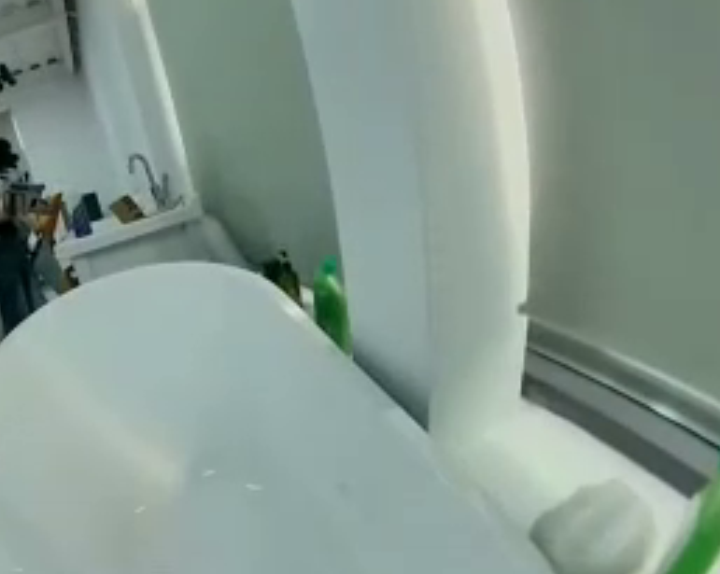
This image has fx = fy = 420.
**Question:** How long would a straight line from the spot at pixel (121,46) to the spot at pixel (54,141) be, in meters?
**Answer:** ~2.57 metres

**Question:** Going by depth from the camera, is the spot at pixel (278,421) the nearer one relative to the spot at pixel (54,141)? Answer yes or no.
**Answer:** Yes

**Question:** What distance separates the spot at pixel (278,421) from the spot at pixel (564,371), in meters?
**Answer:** Roughly 0.56 metres in a straight line.

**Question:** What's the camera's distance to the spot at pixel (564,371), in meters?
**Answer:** I'd say 0.73 metres.

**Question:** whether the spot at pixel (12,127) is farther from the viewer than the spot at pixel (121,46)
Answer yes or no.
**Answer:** Yes

